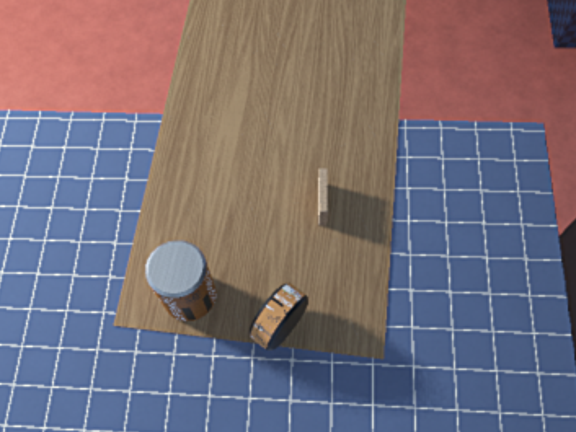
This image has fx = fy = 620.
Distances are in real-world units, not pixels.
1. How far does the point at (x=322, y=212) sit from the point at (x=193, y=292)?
21.6 centimetres
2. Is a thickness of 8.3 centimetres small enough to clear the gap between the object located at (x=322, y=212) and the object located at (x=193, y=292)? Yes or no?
Yes
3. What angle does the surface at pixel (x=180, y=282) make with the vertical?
89 degrees
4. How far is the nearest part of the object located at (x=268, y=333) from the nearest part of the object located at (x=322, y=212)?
11.1 centimetres
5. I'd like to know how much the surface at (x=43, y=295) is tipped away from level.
0 degrees
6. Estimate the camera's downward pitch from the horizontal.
64 degrees
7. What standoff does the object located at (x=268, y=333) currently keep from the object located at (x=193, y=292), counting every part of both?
6.9 centimetres
